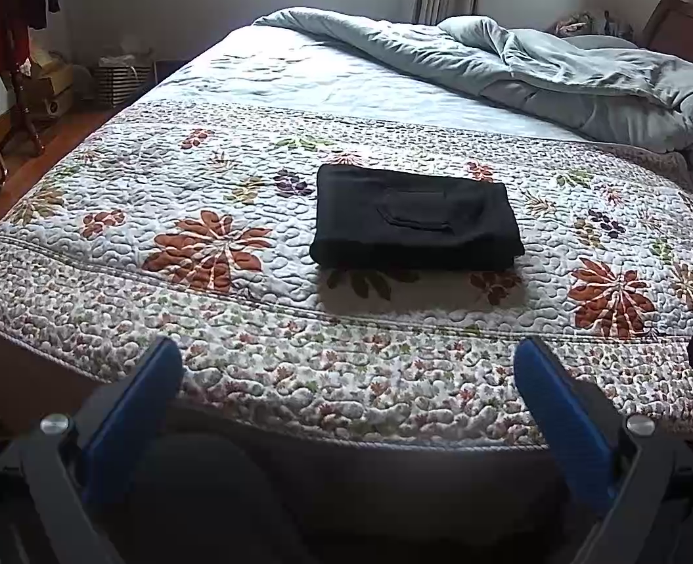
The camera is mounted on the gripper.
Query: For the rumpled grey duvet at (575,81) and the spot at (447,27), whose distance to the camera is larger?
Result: The spot at (447,27)
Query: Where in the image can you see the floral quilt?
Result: (214,325)
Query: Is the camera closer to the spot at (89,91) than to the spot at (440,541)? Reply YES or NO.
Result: NO
